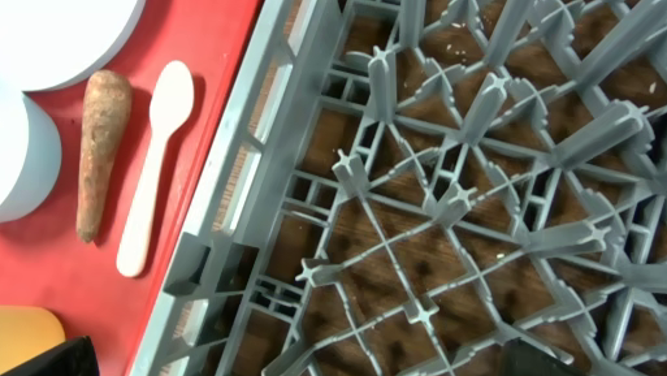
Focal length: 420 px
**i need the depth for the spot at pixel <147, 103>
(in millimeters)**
approximately 314 millimeters

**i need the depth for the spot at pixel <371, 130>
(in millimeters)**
approximately 279 millimeters

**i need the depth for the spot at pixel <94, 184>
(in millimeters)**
approximately 291 millimeters

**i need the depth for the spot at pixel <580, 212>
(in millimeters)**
approximately 251 millimeters

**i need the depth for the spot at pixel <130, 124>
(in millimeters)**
approximately 312 millimeters

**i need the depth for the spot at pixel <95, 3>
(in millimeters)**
approximately 333 millimeters

